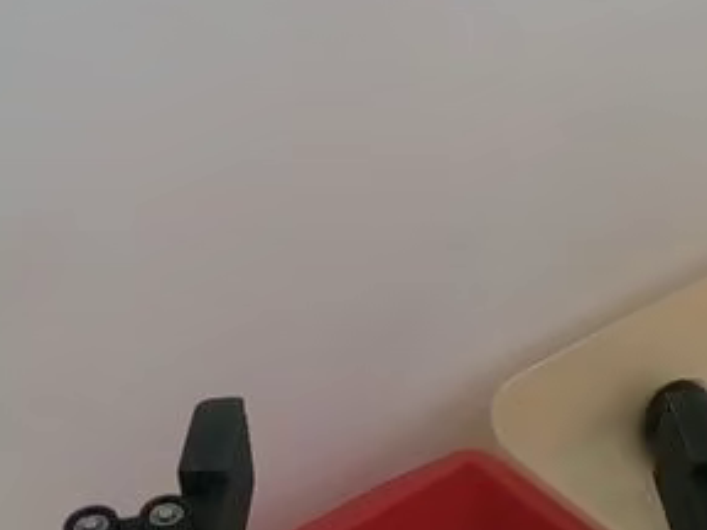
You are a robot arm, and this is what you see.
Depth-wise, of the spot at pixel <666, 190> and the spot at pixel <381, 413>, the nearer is the spot at pixel <381, 413>.
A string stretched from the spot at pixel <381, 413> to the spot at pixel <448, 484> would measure 0.052 m.
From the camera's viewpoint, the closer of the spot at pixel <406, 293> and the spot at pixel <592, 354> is the spot at pixel <406, 293>.
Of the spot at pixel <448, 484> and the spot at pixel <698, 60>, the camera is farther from the spot at pixel <698, 60>.
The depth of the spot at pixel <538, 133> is 0.500 m.
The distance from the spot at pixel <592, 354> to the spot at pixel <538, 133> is 0.155 m.
